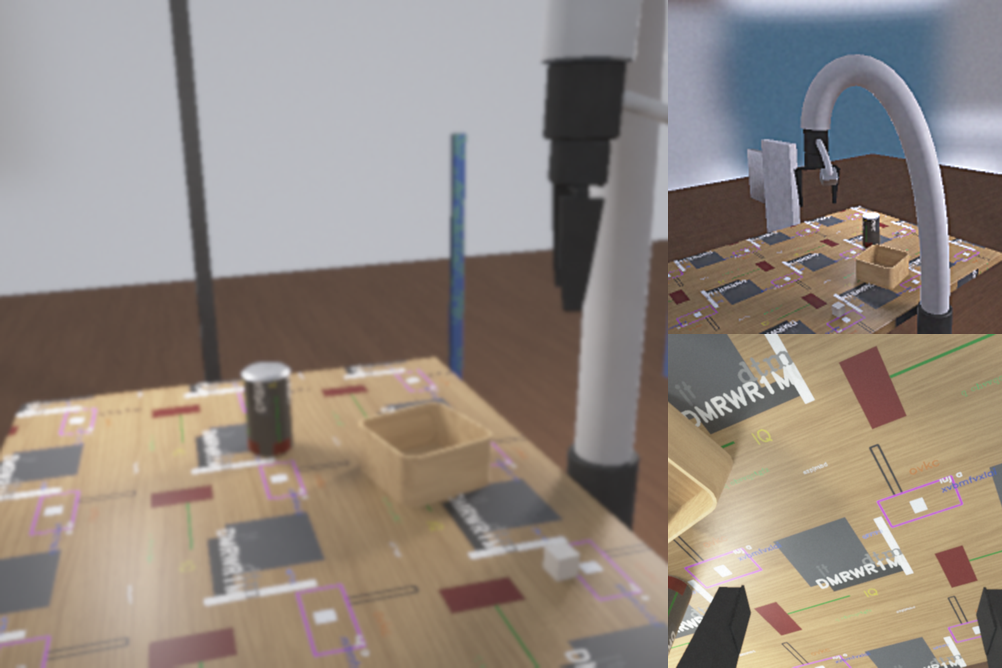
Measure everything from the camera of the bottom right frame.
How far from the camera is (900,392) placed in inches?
16.34

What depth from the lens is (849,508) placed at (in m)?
0.514

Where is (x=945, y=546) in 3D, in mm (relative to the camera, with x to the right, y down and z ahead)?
(145, 60, 546)

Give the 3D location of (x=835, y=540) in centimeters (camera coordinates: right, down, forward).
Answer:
(0.1, 5.1, 55.0)

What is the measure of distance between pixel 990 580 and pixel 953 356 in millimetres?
335

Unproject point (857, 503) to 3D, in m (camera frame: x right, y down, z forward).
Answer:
(0.027, 0.003, 0.509)

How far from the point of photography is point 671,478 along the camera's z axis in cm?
49.7

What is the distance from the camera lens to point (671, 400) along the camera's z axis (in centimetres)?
43.9

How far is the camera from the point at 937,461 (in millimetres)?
464

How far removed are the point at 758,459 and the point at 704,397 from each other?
0.272 feet

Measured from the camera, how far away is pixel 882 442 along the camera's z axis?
453 mm

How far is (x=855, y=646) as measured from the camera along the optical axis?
2.309 ft

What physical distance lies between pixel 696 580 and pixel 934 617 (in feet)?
1.156

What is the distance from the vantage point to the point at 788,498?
51.0 cm

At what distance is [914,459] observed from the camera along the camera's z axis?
463mm
